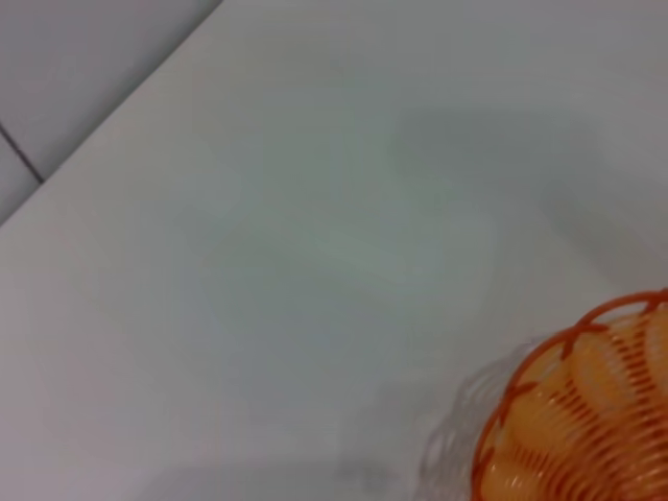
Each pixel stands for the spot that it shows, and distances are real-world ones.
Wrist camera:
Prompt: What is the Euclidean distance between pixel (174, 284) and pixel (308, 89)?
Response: Around 0.132 m, point to point.

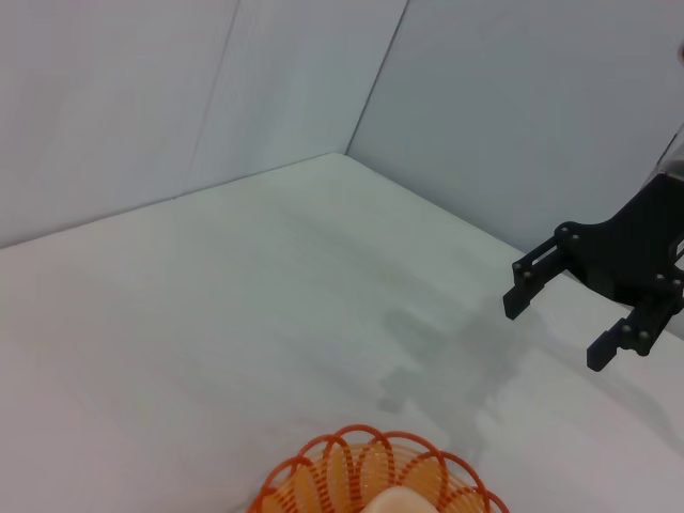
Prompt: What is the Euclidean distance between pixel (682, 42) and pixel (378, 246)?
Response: Around 0.402 m, point to point.

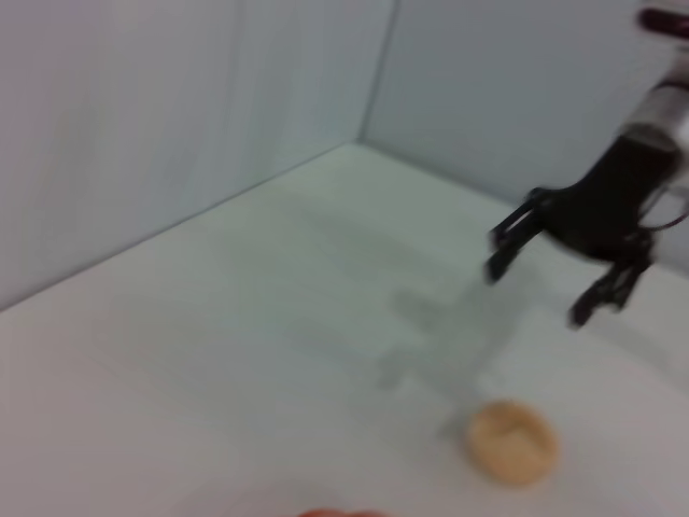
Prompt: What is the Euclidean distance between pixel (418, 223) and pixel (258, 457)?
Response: Around 0.447 m, point to point.

